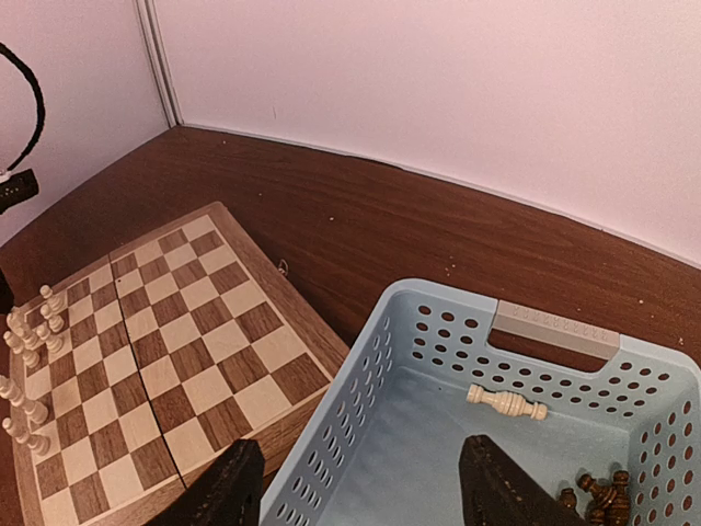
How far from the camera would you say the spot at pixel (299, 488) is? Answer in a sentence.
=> The estimated depth of the spot at pixel (299, 488) from the camera is 150 millimeters.
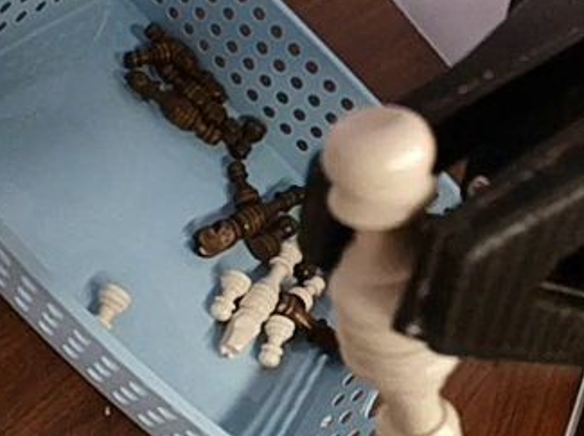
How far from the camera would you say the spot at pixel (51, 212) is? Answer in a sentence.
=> The estimated depth of the spot at pixel (51, 212) from the camera is 296 millimeters.
